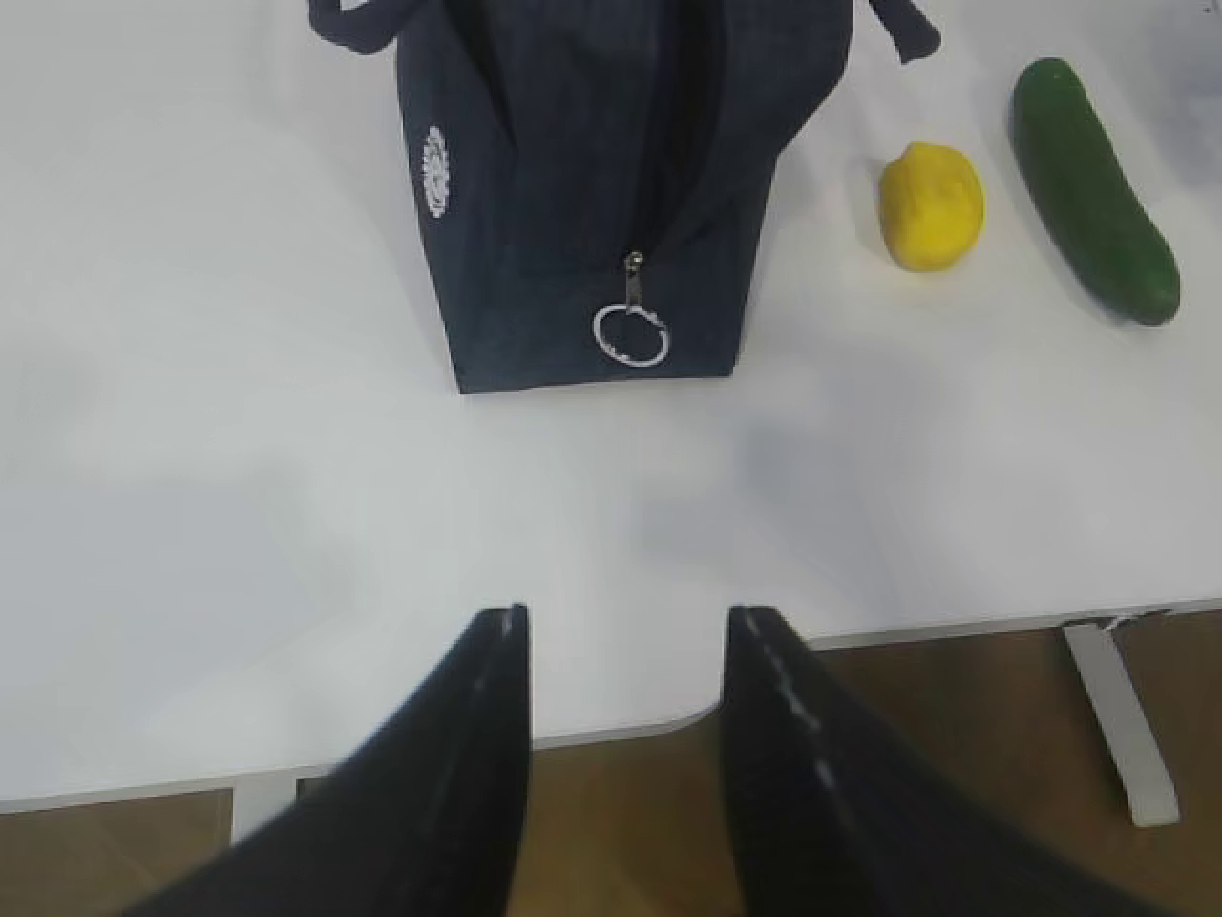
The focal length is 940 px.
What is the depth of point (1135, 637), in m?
0.42
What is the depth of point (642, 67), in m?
0.28
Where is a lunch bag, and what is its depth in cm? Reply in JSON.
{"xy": [592, 184], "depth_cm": 31.2}
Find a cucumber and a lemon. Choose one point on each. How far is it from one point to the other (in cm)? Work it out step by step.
Cucumber: at (1093, 188), depth ≈ 45.5 cm
Lemon: at (930, 203), depth ≈ 44.9 cm
Gap across the image ≈ 8.0 cm
Depth gap = 45.5 − 44.9 = 0.6 cm
Distance = √(gap across the image² + depth gap²) = √(8.0² + 0.6²) = 8.0 cm
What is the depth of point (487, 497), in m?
0.38
